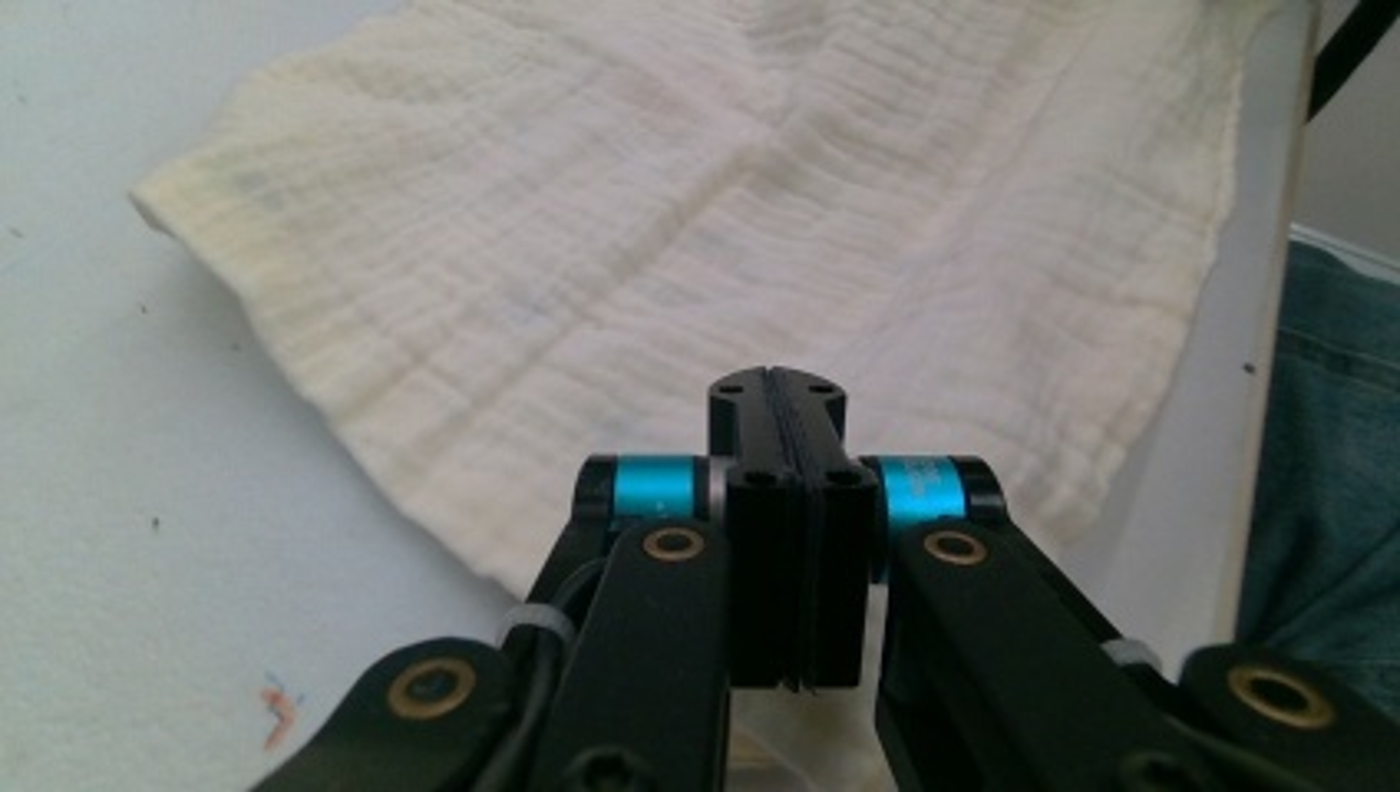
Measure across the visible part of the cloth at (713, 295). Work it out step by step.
Real span ≈ 24.2 cm
Endpoints: (239, 295), (1193, 295)
Span in the image = 1193 − 239 = 954 px
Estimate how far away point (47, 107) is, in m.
0.236
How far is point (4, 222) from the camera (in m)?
0.205
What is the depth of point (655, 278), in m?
0.190
